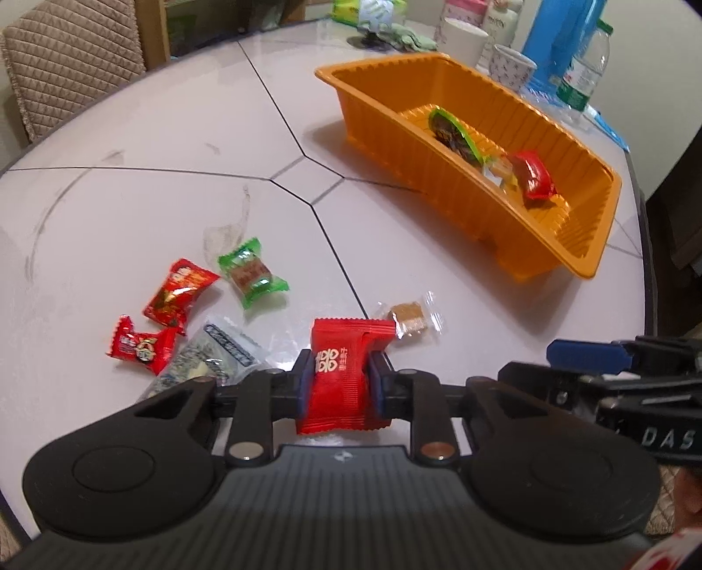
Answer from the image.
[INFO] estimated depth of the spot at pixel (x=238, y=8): 40.3 in
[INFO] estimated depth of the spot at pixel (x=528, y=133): 12.0 in
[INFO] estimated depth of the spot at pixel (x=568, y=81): 15.7 in
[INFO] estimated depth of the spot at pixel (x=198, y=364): 6.0 in
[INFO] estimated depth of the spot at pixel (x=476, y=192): 8.1 in
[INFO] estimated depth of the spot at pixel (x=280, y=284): 7.6 in
